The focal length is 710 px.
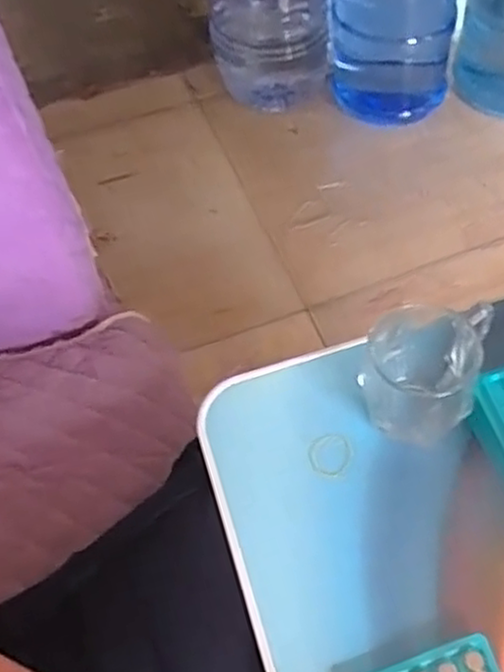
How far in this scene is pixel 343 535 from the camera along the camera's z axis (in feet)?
1.558

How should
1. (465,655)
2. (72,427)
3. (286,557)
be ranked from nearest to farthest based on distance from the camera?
(465,655) < (286,557) < (72,427)

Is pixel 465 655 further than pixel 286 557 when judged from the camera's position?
No

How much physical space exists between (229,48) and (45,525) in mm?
1136

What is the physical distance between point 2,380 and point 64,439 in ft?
0.303

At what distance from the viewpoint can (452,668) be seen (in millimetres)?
410

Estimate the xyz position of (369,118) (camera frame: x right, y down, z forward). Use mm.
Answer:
(242, -441, 1457)

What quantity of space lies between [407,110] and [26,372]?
3.366ft

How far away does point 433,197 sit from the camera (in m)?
1.309

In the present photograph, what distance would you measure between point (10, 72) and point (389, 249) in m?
0.823

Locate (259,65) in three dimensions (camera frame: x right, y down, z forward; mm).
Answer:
(20, -536, 1459)

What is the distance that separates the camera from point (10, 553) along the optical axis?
56.4 cm

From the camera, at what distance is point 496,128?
4.539ft

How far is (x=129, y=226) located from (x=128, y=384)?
818 mm

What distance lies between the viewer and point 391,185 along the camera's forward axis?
134.3 centimetres

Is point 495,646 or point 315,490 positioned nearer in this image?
point 495,646

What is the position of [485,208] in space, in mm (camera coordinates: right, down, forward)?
(427, -232, 1273)

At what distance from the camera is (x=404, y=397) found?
505mm

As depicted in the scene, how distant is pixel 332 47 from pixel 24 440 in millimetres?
1088

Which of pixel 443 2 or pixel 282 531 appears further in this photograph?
pixel 443 2

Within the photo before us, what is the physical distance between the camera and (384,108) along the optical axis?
144.4cm

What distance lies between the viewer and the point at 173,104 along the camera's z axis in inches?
57.76

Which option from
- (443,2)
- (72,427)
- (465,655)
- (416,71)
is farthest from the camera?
(416,71)
